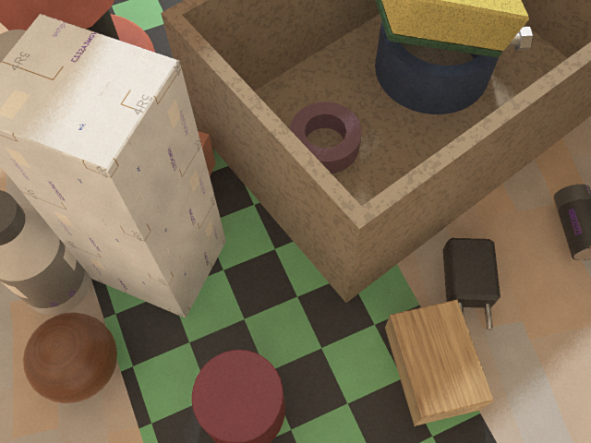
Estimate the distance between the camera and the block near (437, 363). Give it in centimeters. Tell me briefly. Around 39.8 cm.
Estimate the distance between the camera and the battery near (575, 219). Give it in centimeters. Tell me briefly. Around 45.2 cm.
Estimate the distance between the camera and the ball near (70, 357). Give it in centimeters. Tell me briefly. Around 37.9 cm.
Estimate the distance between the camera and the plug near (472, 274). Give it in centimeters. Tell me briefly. Around 43.5 cm.
